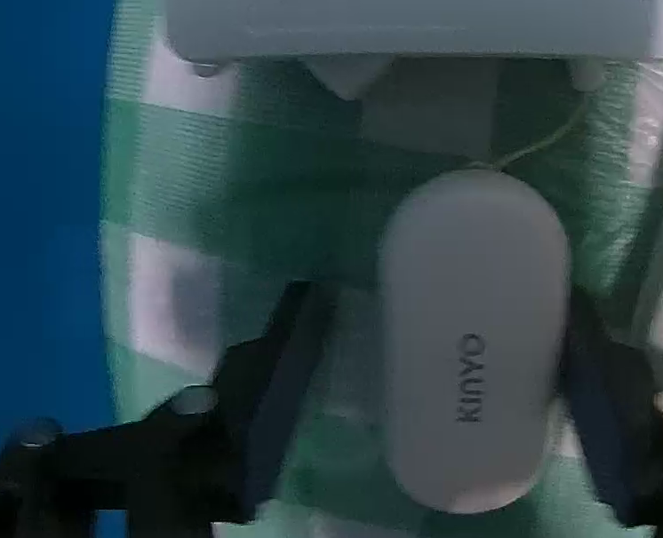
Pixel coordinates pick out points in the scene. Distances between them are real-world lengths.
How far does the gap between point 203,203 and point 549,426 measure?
9.5cm

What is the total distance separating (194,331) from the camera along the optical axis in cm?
14.6

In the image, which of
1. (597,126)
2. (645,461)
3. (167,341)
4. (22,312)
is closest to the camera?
(645,461)

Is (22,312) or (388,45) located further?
(22,312)

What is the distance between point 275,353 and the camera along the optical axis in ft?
0.33

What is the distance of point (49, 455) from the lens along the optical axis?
79mm

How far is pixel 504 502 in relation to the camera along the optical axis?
4.34 inches

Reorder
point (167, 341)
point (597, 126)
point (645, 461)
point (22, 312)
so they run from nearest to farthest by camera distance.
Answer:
point (645, 461) → point (597, 126) → point (22, 312) → point (167, 341)

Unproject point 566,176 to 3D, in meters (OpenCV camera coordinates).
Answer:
(0.048, -0.018, 0.106)

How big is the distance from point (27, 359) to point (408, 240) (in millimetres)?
101

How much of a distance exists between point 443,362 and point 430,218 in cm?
2.8

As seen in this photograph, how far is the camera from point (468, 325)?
99 mm

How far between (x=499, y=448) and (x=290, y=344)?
4.7 cm

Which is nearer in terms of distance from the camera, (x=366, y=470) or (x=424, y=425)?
(x=424, y=425)

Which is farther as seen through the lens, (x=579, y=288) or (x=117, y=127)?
(x=117, y=127)

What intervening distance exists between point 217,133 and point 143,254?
41mm

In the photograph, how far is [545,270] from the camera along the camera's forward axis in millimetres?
94

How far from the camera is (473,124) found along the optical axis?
0.11 meters

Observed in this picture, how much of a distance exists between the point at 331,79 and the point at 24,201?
8.0 centimetres

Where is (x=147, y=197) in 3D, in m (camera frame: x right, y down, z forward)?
(-0.049, -0.017, 0.141)

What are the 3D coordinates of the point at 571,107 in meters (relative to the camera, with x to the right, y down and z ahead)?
(0.049, -0.032, 0.102)

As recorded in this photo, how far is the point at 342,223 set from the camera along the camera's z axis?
124mm

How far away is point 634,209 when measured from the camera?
10.2cm
